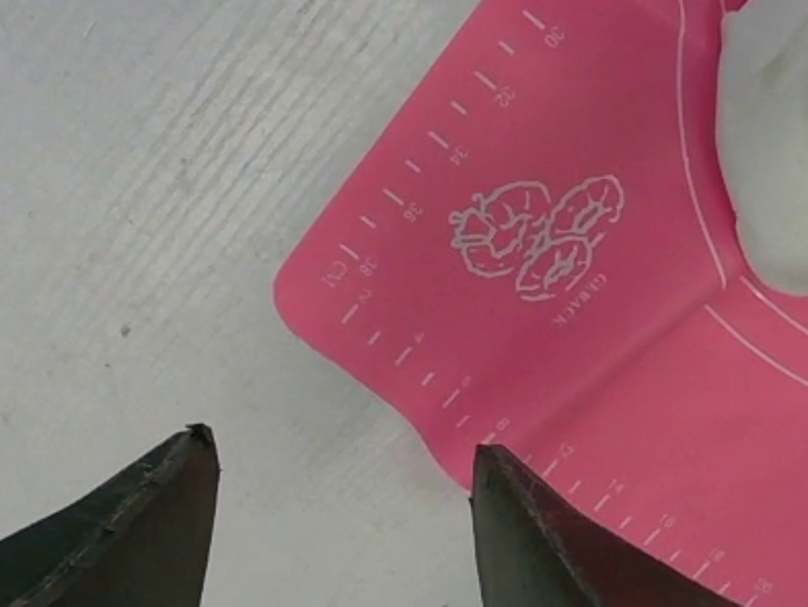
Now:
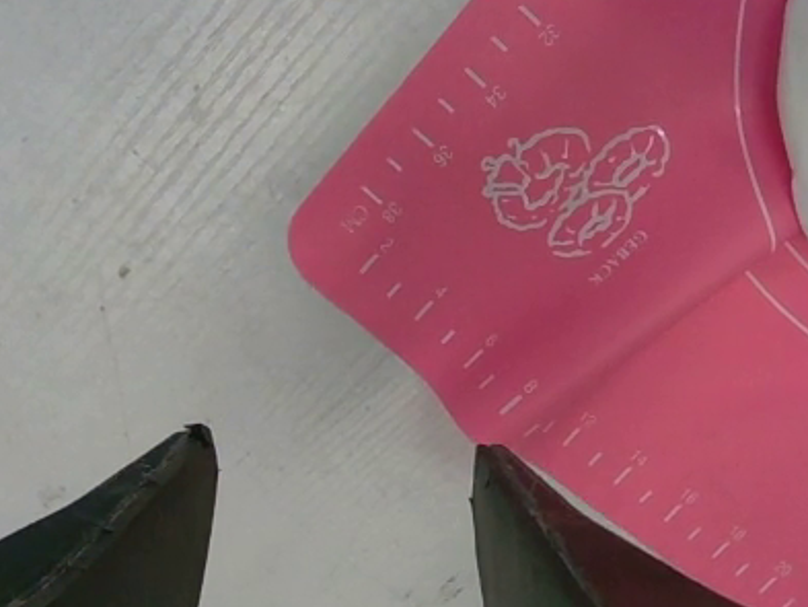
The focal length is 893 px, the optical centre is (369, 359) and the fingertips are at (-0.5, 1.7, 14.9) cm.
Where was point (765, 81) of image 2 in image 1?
[706, 132]
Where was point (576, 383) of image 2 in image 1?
[552, 416]
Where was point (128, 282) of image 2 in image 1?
[130, 340]
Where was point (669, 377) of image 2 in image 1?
[639, 408]
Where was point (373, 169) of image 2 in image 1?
[349, 227]
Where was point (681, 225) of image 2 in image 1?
[637, 267]
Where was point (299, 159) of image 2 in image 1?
[280, 221]
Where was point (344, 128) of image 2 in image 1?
[320, 191]
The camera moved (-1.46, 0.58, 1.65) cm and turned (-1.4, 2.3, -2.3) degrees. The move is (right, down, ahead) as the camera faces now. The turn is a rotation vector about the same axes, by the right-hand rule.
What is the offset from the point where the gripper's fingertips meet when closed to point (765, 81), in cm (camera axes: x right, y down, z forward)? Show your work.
Same point in image 1: (706, 132)
Lens distortion: small
With the camera's turn undone = (706, 132) rotated by (1.4, -2.3, 2.3) degrees = (677, 125)
Disparity in x = 677 - 765 = -88 px
Pixels from centre = 677 - 369 = 308 px
Depth = (focal length × move right - pixels from centre × move ahead) / disparity = (893 × (-1.46) - 308 × 1.65) / (-88) = (-1303.78 - 508.2) / (-88) = -1811.98 / (-88) = 20.6 cm
Right of the camera = (x - centre x) × depth / focal length = (765 - 369) × 20.6 / 893 = 9.1 cm
Down from the camera = (y - centre y) × depth / focal length = (81 - 359) × 20.6 / 893 = -6.4 cm
From the fingertips = (right, down, depth) - fingertips = (9.1, -6.4, 20.6) - (-0.5, 1.7, 14.9) = (9.6, -8.1, 5.7) cm
Between the fingers? no
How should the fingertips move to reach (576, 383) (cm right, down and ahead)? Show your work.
Same point in image 1: (552, 416)
Lens distortion: small
With the camera's turn undone = (552, 416) rotated by (1.4, -2.3, 2.3) degrees = (513, 400)
Disparity in x = 513 - 576 = -63 px
Pixels from centre = 513 - 369 = 144 px
Depth = (focal length × move right - pixels from centre × move ahead) / disparity = (893 × (-1.46) - 144 × 1.65) / (-63) = (-1303.78 - 237.6) / (-63) = -1541.38 / (-63) = 24.5 cm
Right of the camera = (x - centre x) × depth / focal length = (576 - 369) × 24.5 / 893 = 5.7 cm
Down from the camera = (y - centre y) × depth / focal length = (383 - 359) × 24.5 / 893 = 0.7 cm
From the fingertips = (right, down, depth) - fingertips = (5.7, 0.7, 24.5) - (-0.5, 1.7, 14.9) = (6.2, -1.0, 9.6) cm
Between the fingers? no
